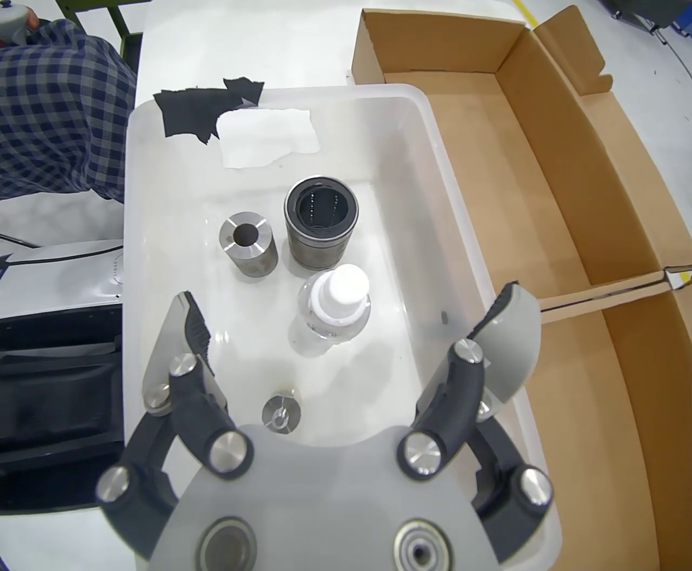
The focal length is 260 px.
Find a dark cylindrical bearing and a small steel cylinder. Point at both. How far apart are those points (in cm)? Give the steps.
Dark cylindrical bearing: at (320, 208), depth ≈ 19.9 cm
Small steel cylinder: at (246, 237), depth ≈ 19.5 cm
Difference in the image plane ≈ 6.0 cm
Depth difference = 19.9 − 19.5 = 0.4 cm
Total distance = √(difference in the image plane² + depth difference²) = √(6.0² + 0.4²) = 6.0 cm
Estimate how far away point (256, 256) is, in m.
0.18
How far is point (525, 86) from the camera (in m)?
0.30
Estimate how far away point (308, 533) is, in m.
0.04
